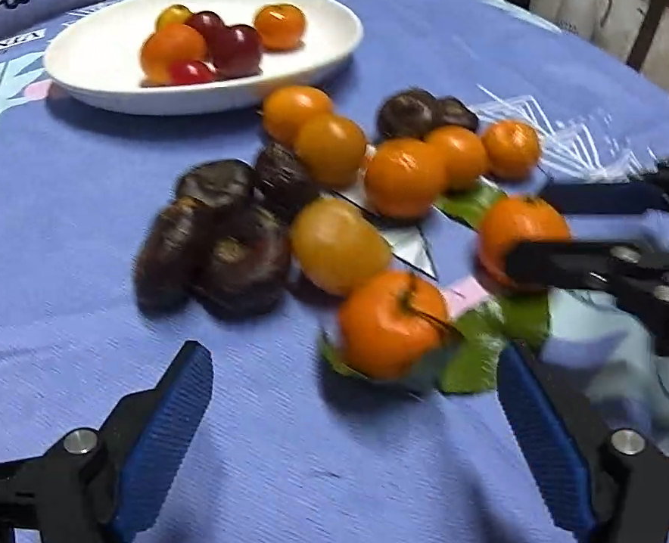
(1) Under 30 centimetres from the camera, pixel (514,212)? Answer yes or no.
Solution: yes
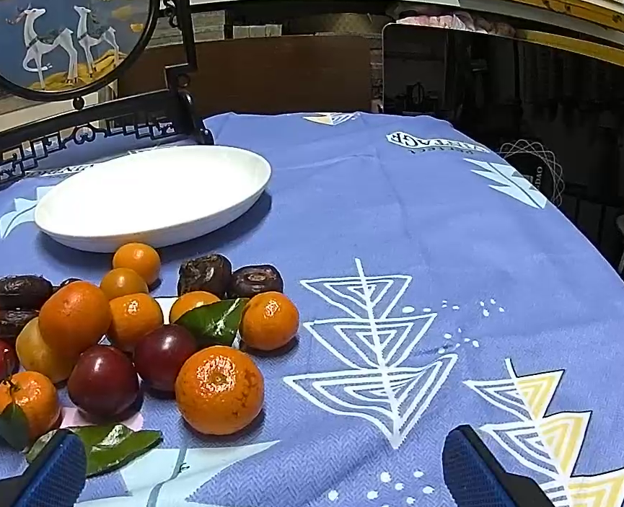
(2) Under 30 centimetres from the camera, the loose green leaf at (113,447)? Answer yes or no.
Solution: yes
